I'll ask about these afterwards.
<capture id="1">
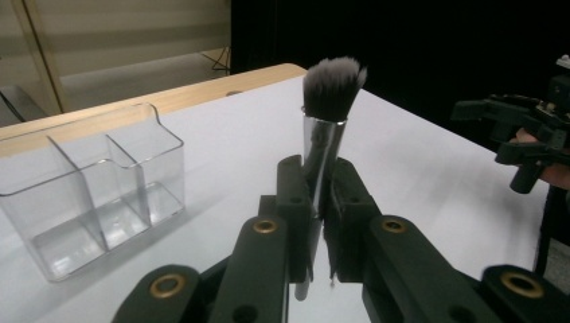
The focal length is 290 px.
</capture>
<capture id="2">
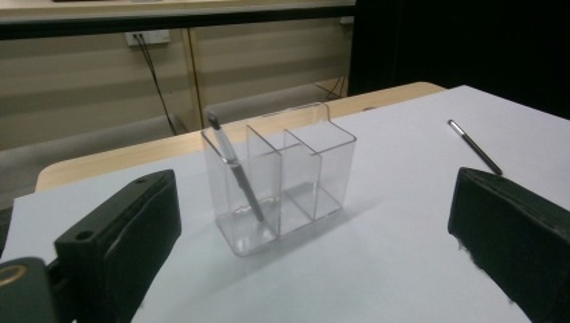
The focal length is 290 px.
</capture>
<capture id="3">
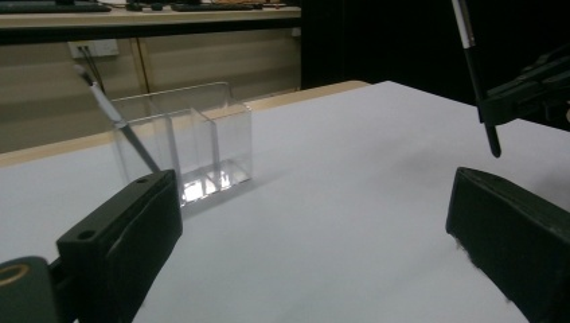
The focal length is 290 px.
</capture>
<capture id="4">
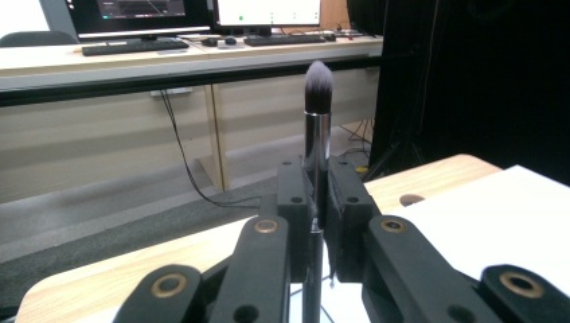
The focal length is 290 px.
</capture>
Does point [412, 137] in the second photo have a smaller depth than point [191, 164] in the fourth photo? Yes.
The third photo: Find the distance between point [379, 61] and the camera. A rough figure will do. 53 inches.
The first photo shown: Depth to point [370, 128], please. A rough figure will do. 21 inches.
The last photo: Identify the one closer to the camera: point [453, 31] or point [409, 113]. Point [453, 31].
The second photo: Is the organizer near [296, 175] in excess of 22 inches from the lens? No.
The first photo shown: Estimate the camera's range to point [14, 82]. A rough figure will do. 45 inches.
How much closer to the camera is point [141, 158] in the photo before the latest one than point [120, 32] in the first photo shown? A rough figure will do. 44 inches.
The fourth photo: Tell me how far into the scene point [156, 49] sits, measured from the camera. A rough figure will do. 50 inches.
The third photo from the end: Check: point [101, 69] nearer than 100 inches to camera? Yes.
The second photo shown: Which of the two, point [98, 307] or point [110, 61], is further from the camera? Point [110, 61].
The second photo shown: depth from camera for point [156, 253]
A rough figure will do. 3 inches.
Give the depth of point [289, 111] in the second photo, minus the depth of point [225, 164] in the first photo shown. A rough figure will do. -4 inches.
